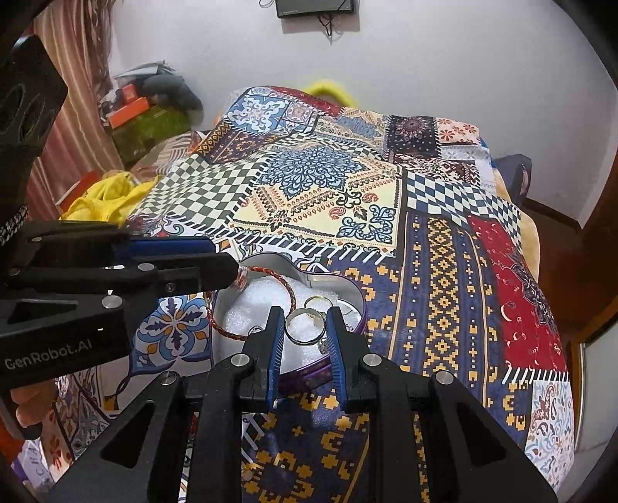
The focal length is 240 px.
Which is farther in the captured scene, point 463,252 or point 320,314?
point 463,252

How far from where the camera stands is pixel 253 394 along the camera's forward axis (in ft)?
0.22

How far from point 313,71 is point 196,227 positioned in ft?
4.16

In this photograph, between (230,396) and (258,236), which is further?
(258,236)

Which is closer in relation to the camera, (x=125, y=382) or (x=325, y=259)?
(x=125, y=382)

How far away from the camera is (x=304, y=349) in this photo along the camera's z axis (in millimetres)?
129

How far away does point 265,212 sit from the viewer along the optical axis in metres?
0.25

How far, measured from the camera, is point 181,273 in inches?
3.66

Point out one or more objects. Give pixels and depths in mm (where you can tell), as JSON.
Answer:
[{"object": "gold ring", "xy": [318, 299]}, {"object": "small silver charm", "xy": [323, 344]}, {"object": "patchwork bedspread", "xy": [340, 185], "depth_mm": 249}, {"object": "red braided bracelet", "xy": [285, 283]}, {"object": "heart-shaped tin", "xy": [358, 301], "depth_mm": 139}, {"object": "large silver ring", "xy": [299, 328]}]

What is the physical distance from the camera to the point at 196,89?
4.134 feet

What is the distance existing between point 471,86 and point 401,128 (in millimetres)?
836

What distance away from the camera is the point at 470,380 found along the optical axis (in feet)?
0.36

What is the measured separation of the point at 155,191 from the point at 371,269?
15.07 inches

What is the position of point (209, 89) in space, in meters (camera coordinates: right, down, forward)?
(-0.623, -1.129, 1.249)

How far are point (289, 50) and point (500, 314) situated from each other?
1.45 meters

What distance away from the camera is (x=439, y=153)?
475 millimetres

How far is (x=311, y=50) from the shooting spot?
36.58 inches

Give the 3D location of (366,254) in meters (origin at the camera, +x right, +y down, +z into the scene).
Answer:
(0.055, -0.001, 0.198)
